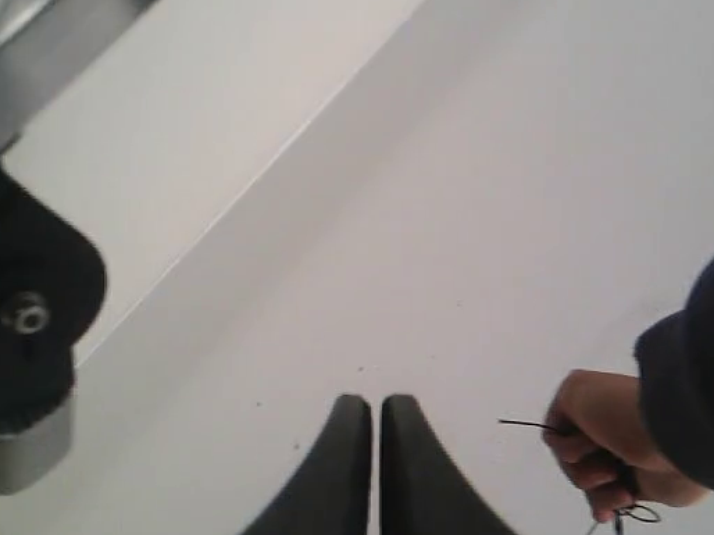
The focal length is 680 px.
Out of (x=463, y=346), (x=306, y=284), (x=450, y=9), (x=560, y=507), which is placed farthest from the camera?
(x=450, y=9)

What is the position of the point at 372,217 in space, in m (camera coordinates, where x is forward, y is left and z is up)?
(1.132, -0.027, 0.083)

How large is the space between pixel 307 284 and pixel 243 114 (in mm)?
322

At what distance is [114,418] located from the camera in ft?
3.732

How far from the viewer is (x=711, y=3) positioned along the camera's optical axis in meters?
1.067

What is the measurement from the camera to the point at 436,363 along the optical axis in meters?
0.960

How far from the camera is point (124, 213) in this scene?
3.743 ft

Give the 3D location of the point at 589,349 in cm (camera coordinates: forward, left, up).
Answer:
(88.3, -30.3, -10.7)

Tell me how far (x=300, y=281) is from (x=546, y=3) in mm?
659

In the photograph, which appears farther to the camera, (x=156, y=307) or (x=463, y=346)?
(x=156, y=307)

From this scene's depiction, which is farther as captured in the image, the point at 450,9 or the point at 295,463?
the point at 450,9

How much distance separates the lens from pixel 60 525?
1073mm

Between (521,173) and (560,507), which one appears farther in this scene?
(521,173)

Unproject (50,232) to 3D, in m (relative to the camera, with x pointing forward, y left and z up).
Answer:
(0.210, 0.091, 0.010)

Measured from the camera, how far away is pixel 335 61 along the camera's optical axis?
4.161 ft

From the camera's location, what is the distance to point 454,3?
4.264 ft

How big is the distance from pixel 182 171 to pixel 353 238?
31.2 centimetres

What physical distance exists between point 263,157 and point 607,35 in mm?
633

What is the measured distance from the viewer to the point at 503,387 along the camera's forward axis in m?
0.905

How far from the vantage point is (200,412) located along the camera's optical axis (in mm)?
1078

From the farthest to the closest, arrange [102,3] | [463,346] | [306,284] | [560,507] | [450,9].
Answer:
[450,9], [306,284], [463,346], [560,507], [102,3]

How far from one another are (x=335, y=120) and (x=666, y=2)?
594mm

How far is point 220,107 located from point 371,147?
26.4 centimetres
